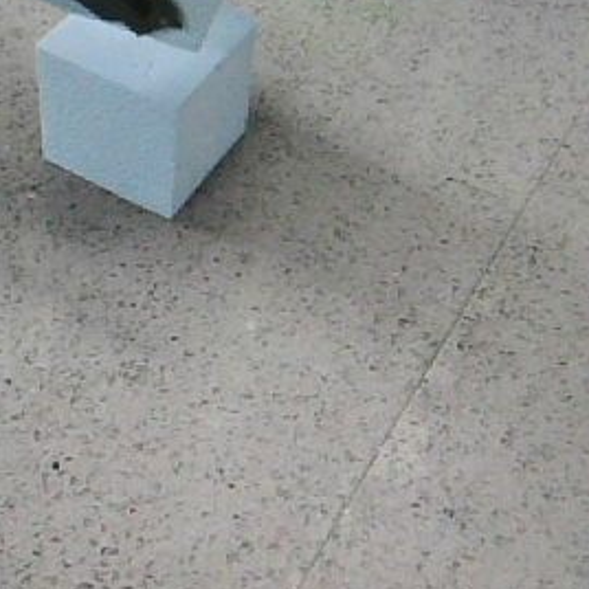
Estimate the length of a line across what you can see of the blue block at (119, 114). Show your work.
Real span ≈ 8.0 cm
Edges: (43, 119), (247, 108)
Span in pixels = √((247 - 43)² + (119 - 108)²) = 204 px
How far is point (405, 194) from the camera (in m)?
0.437
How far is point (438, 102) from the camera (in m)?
0.473
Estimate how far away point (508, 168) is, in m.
0.452
